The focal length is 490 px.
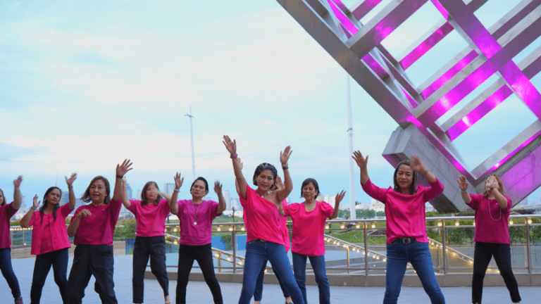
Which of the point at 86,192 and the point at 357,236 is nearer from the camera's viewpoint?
the point at 86,192

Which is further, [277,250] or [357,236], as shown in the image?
[357,236]

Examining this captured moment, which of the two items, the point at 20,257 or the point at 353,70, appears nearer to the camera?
the point at 353,70

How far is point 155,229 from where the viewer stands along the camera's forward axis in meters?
6.52

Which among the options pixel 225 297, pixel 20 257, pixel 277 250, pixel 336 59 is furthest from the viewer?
pixel 20 257

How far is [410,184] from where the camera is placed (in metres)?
4.89

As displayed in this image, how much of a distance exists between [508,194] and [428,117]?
355 cm

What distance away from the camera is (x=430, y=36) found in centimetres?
1354

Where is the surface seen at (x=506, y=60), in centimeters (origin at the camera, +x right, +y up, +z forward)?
(532, 207, 1096)

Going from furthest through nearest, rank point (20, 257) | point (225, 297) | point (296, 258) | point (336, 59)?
point (20, 257)
point (336, 59)
point (225, 297)
point (296, 258)

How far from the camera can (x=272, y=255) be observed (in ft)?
15.2

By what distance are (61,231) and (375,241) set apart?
201 inches

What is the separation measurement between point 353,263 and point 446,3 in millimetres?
5600

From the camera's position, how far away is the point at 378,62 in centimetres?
1168

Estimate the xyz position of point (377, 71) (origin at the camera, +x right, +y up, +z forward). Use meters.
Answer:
(2.56, 1.94, 11.68)

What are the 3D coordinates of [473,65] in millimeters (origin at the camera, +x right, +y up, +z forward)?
(4691, 1999, 11273)

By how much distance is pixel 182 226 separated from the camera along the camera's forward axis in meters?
6.16

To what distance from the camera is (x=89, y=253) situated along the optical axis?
4.94 m

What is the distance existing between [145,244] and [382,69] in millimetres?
7509

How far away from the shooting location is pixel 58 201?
6.17 m

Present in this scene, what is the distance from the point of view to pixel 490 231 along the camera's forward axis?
5797mm

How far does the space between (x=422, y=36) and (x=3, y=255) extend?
456 inches

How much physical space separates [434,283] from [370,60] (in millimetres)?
7867
